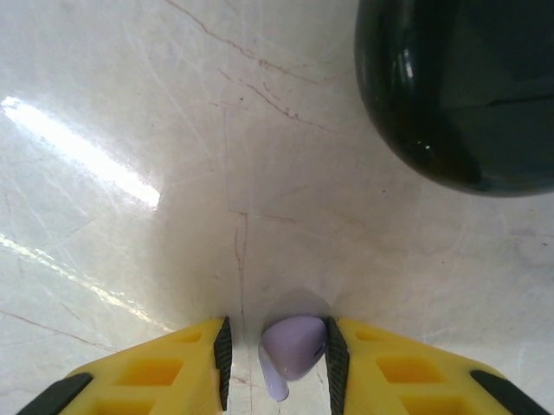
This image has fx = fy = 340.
<question>Distance of the glossy black case at pixel column 459, row 86 from the lens?
a) 6.2 inches
b) 4.0 inches
c) 2.7 inches
d) 1.8 inches</question>
<answer>d</answer>
<question>Which way and how far, horizontally and vertically, to line the fingers up with the glossy black case at pixel column 459, row 86?
a) left by 0.9 inches, then down by 2.6 inches
b) right by 0.9 inches, then down by 2.6 inches
c) left by 0.9 inches, then up by 2.6 inches
d) right by 0.9 inches, then up by 2.6 inches</question>
<answer>d</answer>
